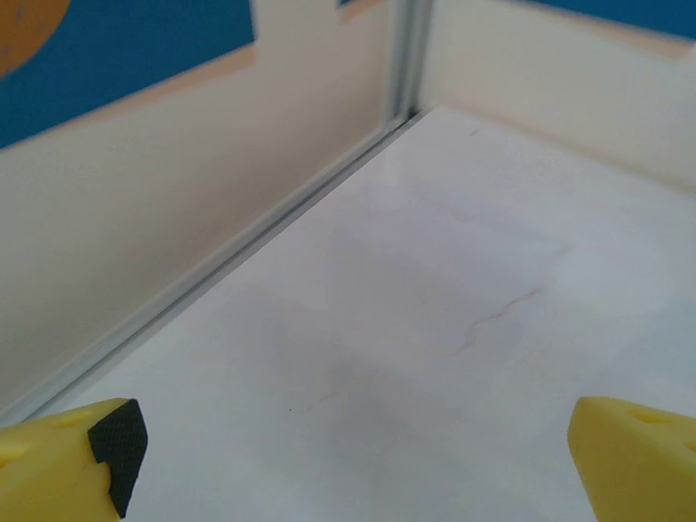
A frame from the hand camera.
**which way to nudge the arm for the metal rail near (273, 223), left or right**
left

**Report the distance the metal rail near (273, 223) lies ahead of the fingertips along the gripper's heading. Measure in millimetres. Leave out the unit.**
318

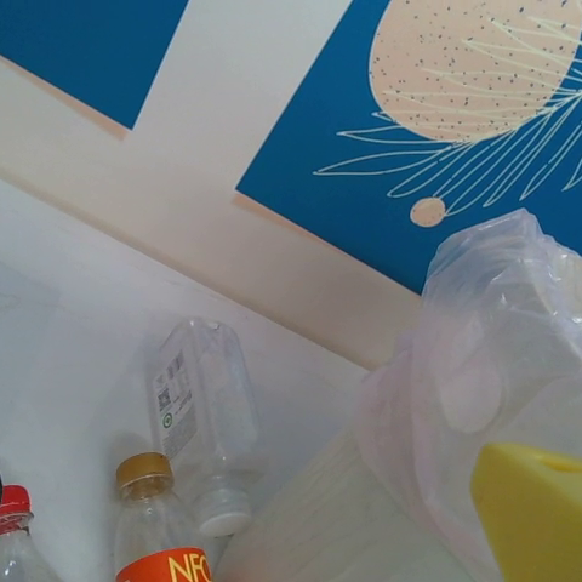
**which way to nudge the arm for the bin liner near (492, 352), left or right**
right

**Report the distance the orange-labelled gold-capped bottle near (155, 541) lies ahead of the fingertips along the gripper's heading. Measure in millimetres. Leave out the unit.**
129

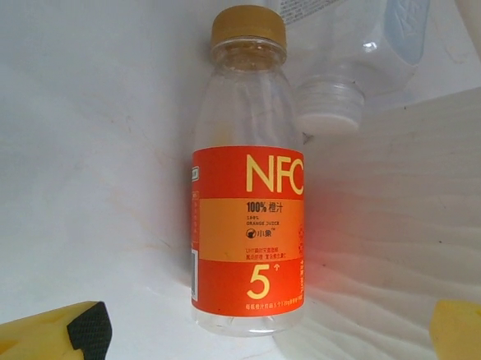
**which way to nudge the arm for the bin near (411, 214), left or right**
right

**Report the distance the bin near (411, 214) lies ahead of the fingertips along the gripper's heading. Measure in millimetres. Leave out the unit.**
57

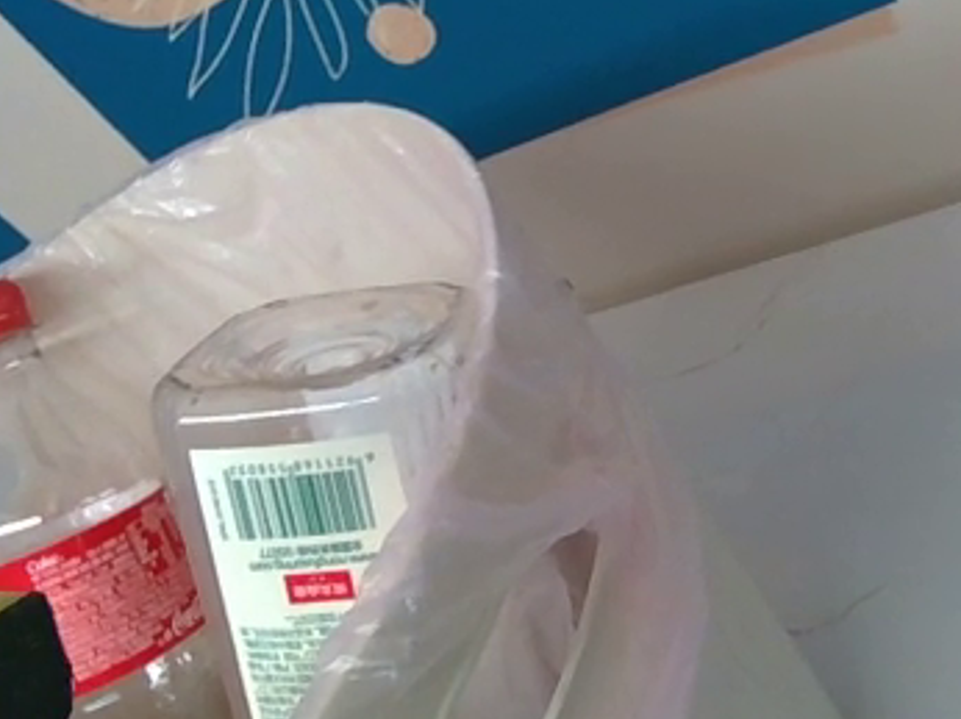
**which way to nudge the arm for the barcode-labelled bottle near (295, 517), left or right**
left

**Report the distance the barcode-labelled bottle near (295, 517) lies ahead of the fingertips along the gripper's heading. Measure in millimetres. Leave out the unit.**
80

